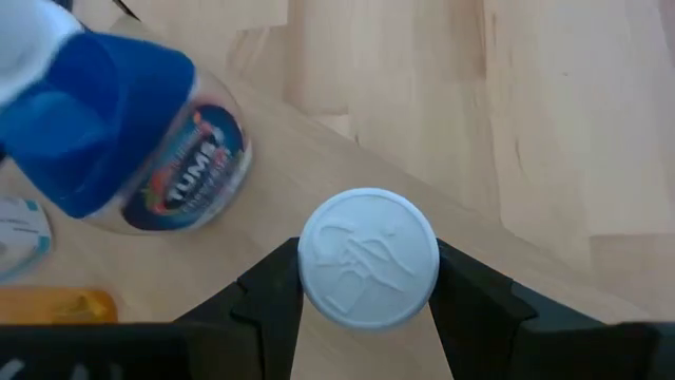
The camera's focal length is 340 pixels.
The distance between the lens and the white-capped bottle at (368, 268) is 88 mm.
Along the camera's viewing axis, the blue-capped bottle at (116, 137) is 106 mm out.
Width-wise, the white-capped bottle at (368, 268) comes in at 37 mm.
